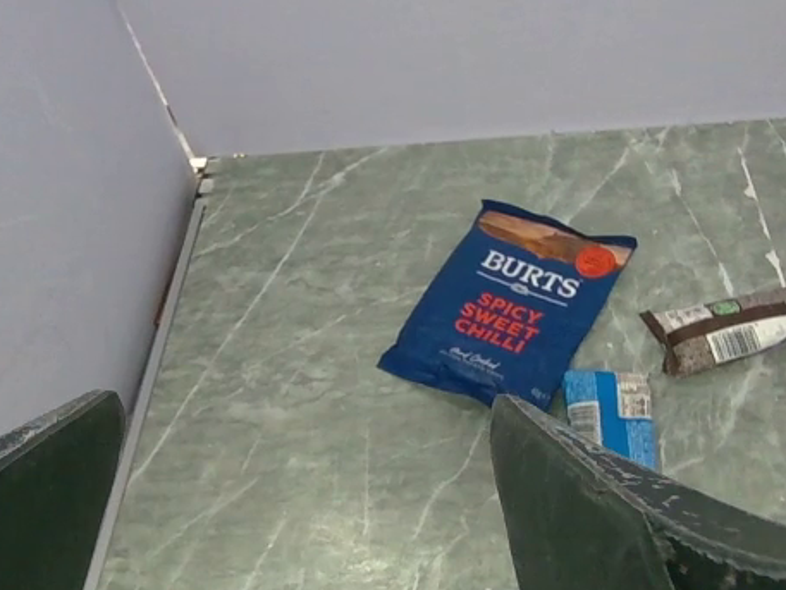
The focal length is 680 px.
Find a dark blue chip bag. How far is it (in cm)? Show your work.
Location: (516, 296)
Edges: (443, 267), (580, 343)
Span in pixels = √((580 − 443)² + (343 − 267)²) = 157 px
Physical span ≈ 12.8 cm
Distance = focal length × physical span / span in pixels = 680 × 12.8 / 157 = 55.4 cm
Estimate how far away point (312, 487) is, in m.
0.495
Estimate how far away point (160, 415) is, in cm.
55.6
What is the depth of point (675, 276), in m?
0.538
